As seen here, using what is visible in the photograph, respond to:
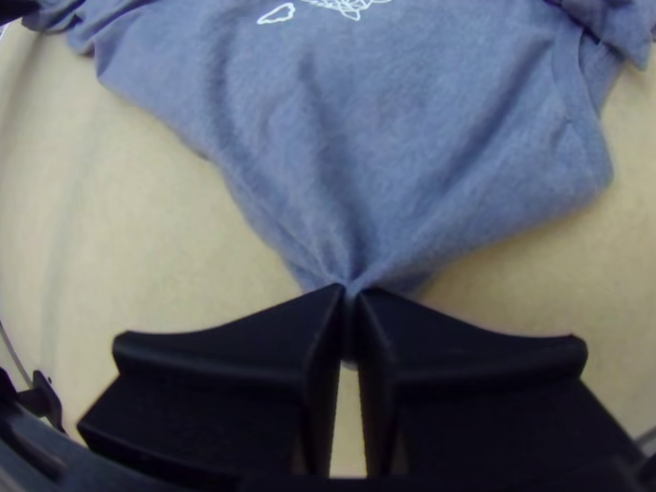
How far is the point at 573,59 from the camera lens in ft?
0.342

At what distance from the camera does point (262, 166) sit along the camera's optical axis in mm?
125

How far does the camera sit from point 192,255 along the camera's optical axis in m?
0.155

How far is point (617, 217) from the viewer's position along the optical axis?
4.30 inches

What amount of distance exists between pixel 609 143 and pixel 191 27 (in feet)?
0.739

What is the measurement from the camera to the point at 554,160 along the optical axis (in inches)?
4.25

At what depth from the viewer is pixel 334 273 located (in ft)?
0.380

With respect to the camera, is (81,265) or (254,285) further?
(81,265)

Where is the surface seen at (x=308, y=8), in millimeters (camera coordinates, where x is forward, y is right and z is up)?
(131, -12, 116)

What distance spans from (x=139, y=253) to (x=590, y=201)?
230 millimetres

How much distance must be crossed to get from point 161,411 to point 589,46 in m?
0.206

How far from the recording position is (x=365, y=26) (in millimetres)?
126

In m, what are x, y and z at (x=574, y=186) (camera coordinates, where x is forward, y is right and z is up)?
(0.107, 0.102, 0.022)

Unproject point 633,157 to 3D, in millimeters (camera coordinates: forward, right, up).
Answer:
(106, 151, 38)

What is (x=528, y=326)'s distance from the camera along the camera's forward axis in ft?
0.394

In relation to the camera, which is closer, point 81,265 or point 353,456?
point 353,456

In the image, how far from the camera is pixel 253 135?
0.126 m

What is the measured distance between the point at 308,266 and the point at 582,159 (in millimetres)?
124

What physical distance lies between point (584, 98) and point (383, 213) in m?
0.110

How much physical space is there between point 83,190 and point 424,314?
0.737 ft
